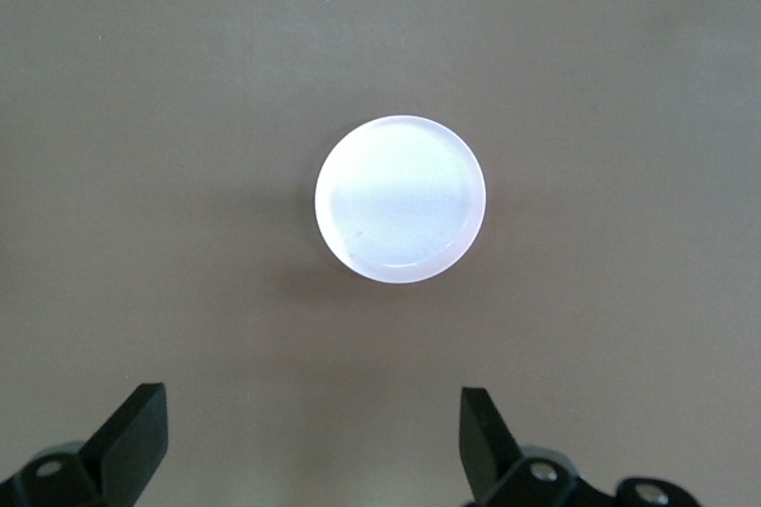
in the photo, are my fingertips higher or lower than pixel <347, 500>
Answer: higher
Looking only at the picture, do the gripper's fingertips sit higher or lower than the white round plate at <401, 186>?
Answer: lower
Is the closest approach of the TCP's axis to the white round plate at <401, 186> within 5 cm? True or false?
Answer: false
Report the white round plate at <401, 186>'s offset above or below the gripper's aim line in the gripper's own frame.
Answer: up by 4.8 cm
